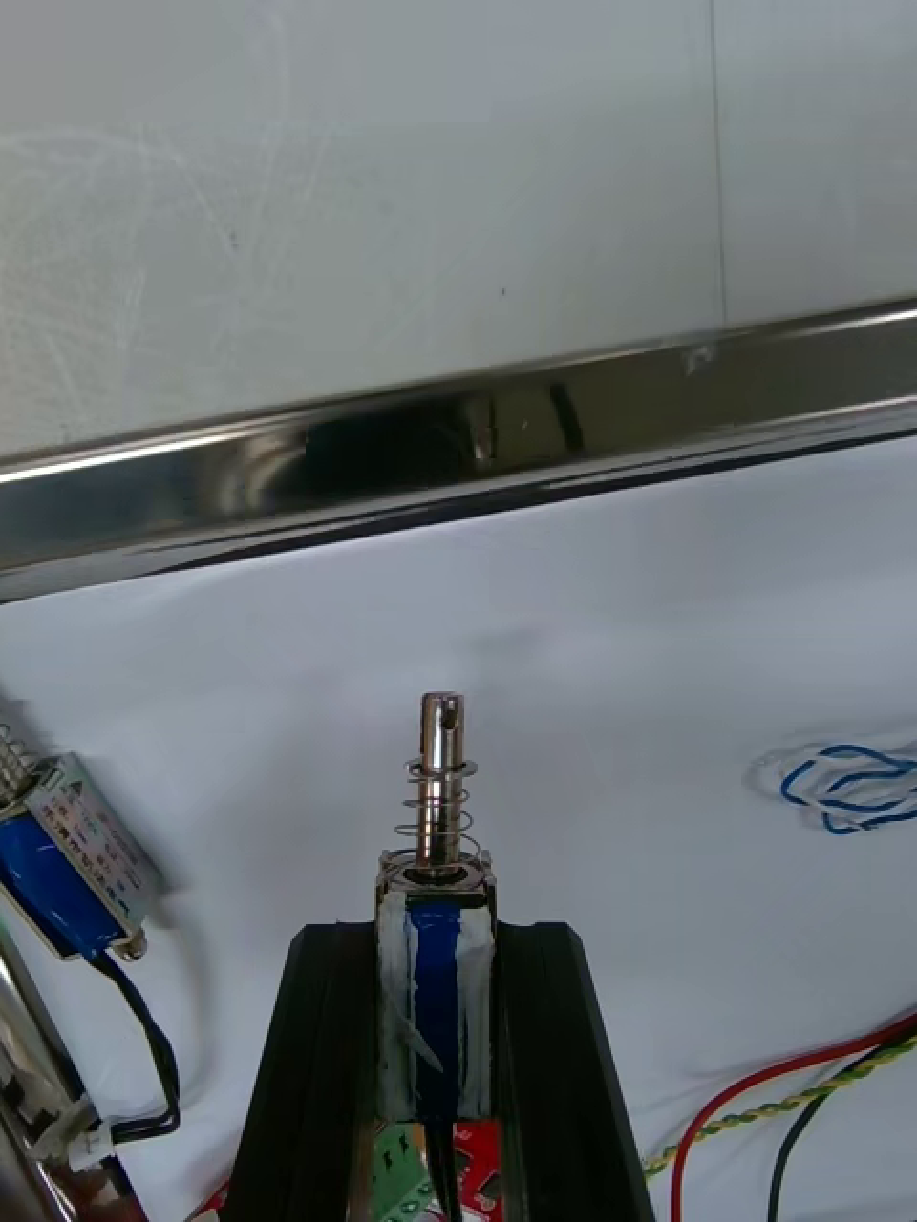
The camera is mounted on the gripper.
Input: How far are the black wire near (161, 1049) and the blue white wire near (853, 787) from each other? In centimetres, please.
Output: 13.6 cm
